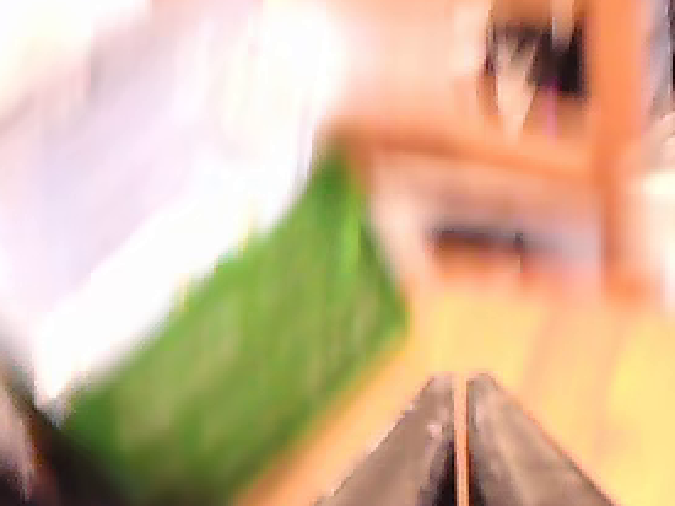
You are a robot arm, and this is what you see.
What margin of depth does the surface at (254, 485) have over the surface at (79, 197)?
0.090 m.
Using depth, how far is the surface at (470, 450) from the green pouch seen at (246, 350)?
0.395 m.
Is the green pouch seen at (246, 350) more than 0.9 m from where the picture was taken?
No.
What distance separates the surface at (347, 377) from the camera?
0.558 m.
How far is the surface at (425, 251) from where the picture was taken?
0.612 m.
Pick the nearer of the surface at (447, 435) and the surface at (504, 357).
The surface at (447, 435).
